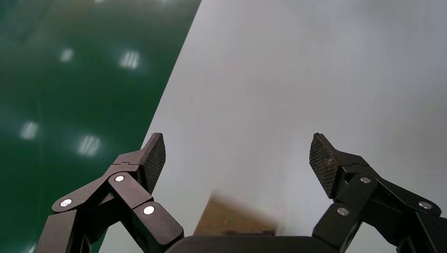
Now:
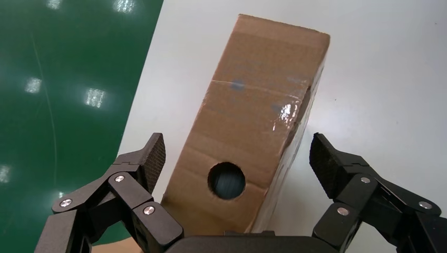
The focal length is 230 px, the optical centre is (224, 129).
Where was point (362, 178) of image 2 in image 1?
on the gripper
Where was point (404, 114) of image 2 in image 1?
hidden
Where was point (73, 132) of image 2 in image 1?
hidden
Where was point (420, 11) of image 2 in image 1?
[381, 125]
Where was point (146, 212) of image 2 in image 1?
on the gripper
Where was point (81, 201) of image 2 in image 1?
on the gripper
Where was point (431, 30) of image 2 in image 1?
[391, 141]
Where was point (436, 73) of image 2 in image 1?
[398, 180]
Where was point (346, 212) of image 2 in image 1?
on the gripper
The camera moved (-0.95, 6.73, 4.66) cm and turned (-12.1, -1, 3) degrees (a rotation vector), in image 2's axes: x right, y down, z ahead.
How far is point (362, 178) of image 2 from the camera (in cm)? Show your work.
Match in image 1: it moves with the camera, so can't triangulate
Depth: about 10.5 cm
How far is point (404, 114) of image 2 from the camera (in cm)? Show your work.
Match in image 1: hidden, so can't triangulate
Depth: about 31.4 cm
